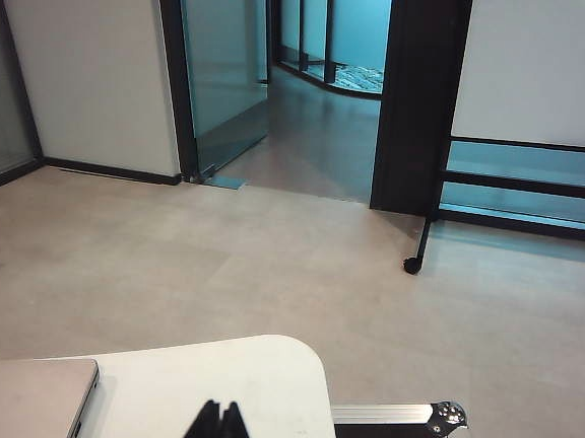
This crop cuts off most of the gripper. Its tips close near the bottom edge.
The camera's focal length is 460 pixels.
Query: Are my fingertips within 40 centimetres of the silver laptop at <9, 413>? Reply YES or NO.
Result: YES
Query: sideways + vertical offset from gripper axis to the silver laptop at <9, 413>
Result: left: 19.2 centimetres; down: 21.7 centimetres
